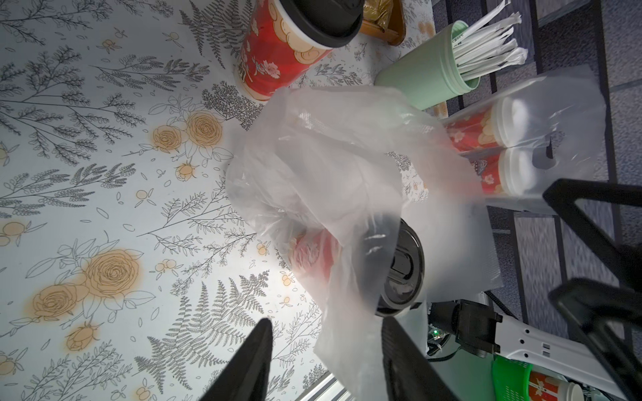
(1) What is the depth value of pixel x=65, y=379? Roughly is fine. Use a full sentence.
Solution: The camera is separated from pixel x=65, y=379 by 20 cm.
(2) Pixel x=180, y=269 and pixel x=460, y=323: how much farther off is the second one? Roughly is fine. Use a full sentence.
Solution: Pixel x=460, y=323 is farther from the camera than pixel x=180, y=269 by 17 cm.
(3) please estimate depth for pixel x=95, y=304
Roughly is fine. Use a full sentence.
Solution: The camera sees pixel x=95, y=304 at a depth of 22 cm.
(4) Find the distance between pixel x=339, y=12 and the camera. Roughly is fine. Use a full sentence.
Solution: Seen from the camera, pixel x=339, y=12 lies at a depth of 17 cm.
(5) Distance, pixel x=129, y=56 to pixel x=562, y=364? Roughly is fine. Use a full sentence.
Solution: The segment joining pixel x=129, y=56 and pixel x=562, y=364 has a length of 66 cm.
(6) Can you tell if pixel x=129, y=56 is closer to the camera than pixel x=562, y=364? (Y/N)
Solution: Y.
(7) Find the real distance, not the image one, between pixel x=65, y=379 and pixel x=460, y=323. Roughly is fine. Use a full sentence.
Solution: The estimated distance from pixel x=460, y=323 to pixel x=65, y=379 is 54 cm.
